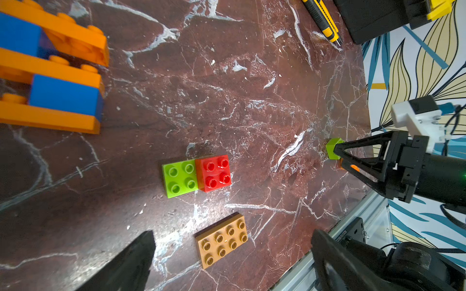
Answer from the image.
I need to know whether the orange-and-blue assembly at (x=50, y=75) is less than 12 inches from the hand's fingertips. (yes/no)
Yes

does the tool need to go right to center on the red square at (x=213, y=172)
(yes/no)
No

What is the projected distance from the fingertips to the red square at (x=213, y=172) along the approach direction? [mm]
76 millimeters

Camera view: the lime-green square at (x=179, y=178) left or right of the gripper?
Left

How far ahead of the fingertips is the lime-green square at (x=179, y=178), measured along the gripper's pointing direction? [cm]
7.2 centimeters

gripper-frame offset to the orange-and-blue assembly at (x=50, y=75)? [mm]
Left by 117 millimeters; up by 78 millimeters; forward by 50 millimeters

